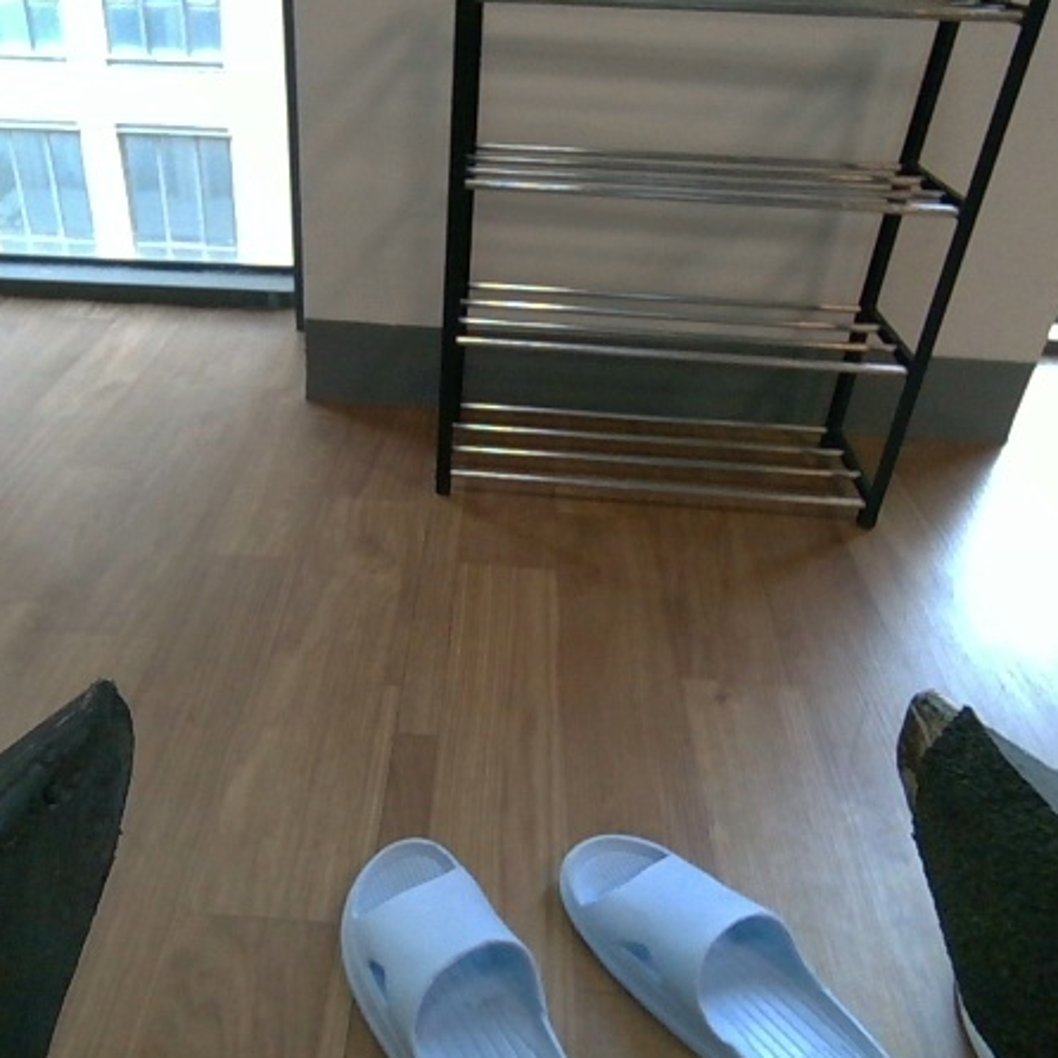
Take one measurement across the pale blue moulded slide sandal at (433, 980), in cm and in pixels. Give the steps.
True span ≈ 10.7 cm
Edge pixels: (366, 1014), (516, 939)
Span in pixels = √((516 − 366)² + (1014 − 939)²) = 168 px
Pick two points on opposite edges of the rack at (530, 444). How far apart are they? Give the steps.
True span ≈ 50.8 cm
Edge pixels: (449, 208), (971, 230)
Span in pixels = √((971 − 449)² + (230 − 208)²) = 522 px
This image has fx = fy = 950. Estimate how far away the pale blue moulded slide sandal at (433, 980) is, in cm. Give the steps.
Depth = focal length × true span ÷ span in pixels = 950 × 10.7 ÷ 168 = 60.5 cm
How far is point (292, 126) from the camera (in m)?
1.16
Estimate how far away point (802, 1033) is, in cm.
56.4
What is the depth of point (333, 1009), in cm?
58.9
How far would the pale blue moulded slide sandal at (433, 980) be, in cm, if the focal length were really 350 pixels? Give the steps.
Depth = focal length × true span ÷ span in pixels = 350 × 10.7 ÷ 168 = 22.3 cm
